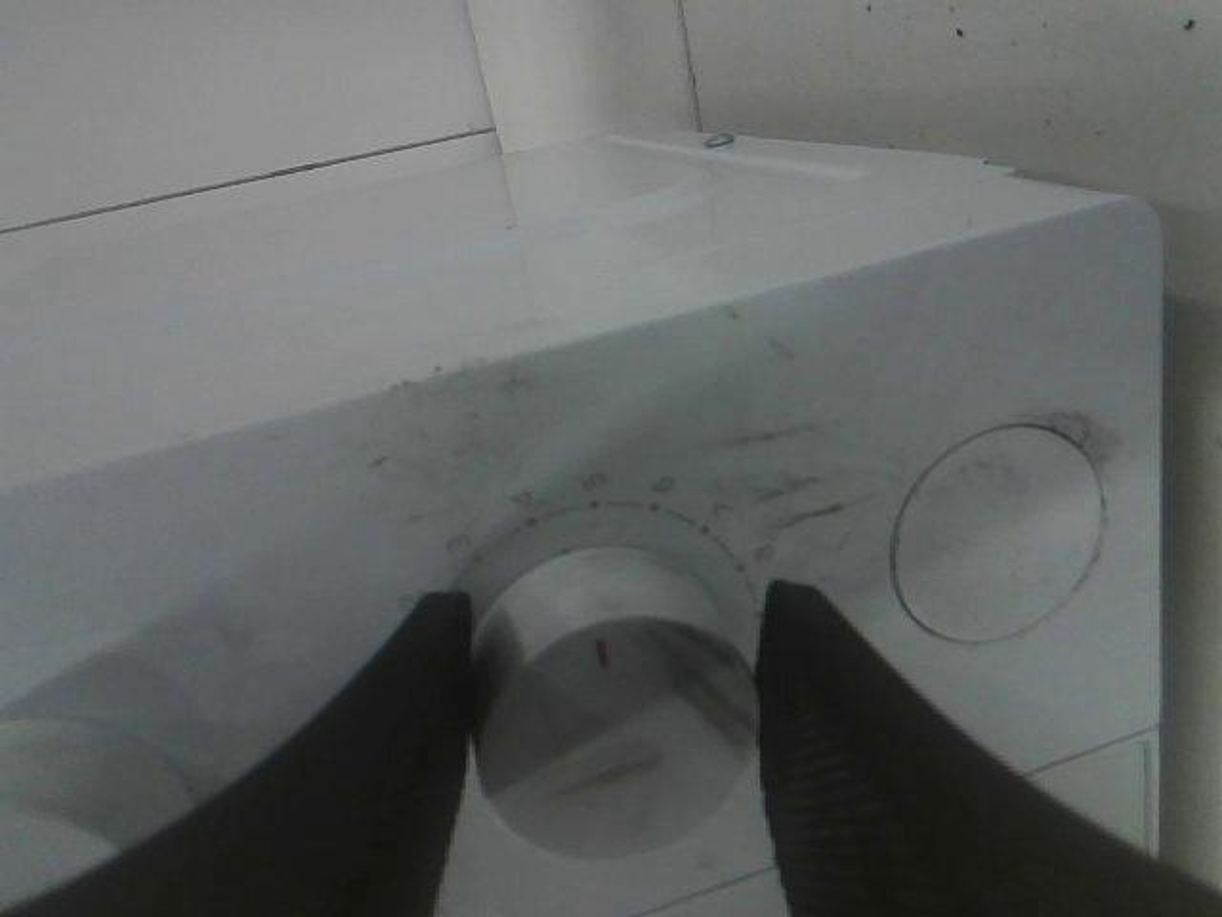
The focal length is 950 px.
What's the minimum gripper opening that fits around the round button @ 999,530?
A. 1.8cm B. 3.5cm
B
